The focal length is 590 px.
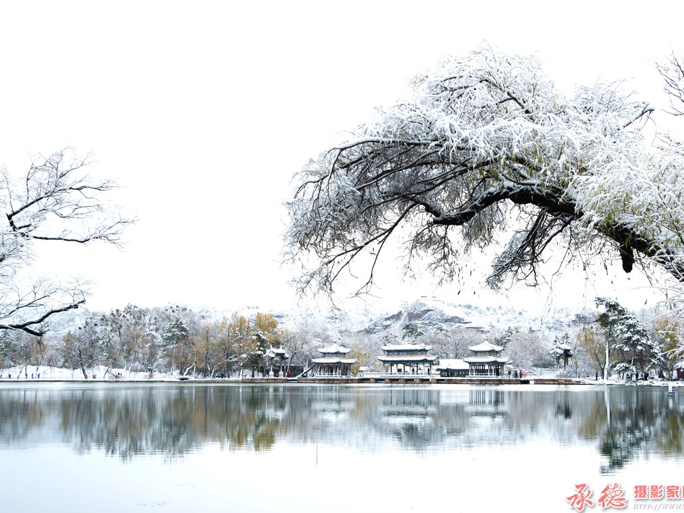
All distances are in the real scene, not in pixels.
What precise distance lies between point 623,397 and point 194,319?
189 feet

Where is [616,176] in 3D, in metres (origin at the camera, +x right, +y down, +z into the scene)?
(1.62, -0.47, 3.46)

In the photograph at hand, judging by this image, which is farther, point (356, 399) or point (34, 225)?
point (356, 399)

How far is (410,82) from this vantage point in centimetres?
469

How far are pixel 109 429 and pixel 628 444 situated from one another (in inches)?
384

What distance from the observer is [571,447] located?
348 inches

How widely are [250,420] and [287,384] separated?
38767 millimetres

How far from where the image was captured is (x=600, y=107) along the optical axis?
4.64 m

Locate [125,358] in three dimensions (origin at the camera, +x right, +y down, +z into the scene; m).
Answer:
(-23.47, 11.03, 64.19)

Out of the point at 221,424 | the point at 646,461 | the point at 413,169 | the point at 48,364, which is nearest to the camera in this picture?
the point at 413,169

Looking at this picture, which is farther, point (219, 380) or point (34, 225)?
point (219, 380)

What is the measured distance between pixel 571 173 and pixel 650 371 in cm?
6486

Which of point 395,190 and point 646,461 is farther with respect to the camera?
point 646,461

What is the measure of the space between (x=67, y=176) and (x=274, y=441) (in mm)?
5707

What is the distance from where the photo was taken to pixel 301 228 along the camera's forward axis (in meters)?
4.38

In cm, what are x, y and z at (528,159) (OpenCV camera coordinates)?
(125, -65, 392)

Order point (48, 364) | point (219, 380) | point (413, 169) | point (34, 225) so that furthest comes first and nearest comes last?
1. point (48, 364)
2. point (219, 380)
3. point (34, 225)
4. point (413, 169)

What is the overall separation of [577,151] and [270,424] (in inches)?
416

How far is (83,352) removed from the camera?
63858 mm

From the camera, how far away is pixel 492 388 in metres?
43.3

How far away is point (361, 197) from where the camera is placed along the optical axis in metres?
4.29

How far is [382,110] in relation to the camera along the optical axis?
413 cm

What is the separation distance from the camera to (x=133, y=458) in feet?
27.0
